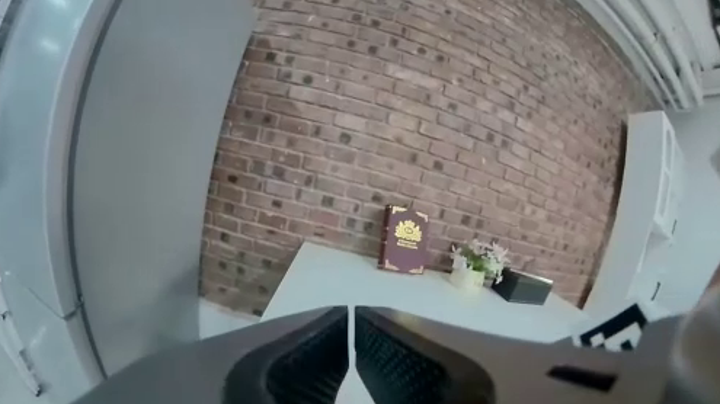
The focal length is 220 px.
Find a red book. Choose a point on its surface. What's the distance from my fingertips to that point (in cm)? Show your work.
Where the fingertips would meet: at (360, 295), depth ~ 11.0 cm
Red book: at (405, 237), depth ~ 72.4 cm
Forward = object depth - fingertip depth = 72.4 - 11.0 = 61.4 cm
Right of the fingertips ~ 19.6 cm
Down from the fingertips ~ 9.4 cm
Straight-line distance = sqrt(forward**2 + right**2 + down**2) = sqrt(61.4**2 + 19.6**2 + 9.4**2) = 65.1 cm
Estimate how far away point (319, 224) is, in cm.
79.4
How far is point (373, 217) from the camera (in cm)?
79.9
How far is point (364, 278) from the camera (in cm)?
63.3
